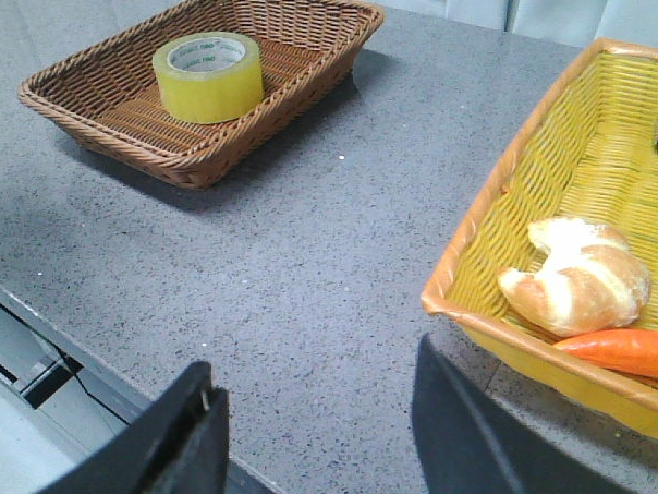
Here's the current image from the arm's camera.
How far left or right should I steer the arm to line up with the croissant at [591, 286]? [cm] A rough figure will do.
right 17
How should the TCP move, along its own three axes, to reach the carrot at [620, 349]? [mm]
right 178, down 94, forward 177
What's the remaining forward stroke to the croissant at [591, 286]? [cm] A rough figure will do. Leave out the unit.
20
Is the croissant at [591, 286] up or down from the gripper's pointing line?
down
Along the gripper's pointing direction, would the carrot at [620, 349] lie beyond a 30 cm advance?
Nope.
